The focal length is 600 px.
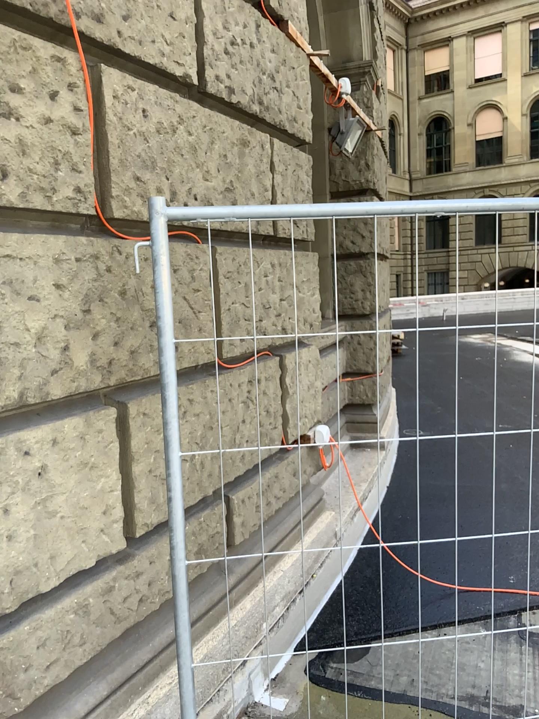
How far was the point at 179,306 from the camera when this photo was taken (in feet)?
7.43

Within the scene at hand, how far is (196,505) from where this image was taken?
2.26m

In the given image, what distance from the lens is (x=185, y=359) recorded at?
221 centimetres

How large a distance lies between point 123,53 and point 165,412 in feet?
3.83

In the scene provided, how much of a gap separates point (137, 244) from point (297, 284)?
1.28 metres

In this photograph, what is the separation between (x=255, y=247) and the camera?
9.21 feet

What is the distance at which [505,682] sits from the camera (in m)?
2.53

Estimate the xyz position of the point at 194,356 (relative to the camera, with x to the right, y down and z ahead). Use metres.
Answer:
(-0.29, 0.00, 2.25)

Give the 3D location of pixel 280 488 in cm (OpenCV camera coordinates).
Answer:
(5, 65, 296)

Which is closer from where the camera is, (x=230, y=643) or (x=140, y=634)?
(x=140, y=634)

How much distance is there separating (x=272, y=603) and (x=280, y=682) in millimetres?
317

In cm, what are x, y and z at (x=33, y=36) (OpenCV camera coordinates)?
(-62, -84, 157)

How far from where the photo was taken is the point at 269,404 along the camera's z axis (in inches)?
111

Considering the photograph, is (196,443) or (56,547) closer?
(56,547)

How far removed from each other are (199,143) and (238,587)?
181 cm

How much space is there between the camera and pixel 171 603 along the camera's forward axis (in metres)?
2.17

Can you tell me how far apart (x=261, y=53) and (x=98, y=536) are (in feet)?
7.03

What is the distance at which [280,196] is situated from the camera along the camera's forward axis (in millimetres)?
2945

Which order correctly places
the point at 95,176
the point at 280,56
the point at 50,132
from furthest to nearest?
the point at 280,56 → the point at 95,176 → the point at 50,132

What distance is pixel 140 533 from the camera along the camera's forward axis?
199 centimetres

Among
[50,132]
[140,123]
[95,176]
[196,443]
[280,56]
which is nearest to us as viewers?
[50,132]

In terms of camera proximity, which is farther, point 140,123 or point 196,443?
point 196,443

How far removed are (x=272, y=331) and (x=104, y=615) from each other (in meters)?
1.45
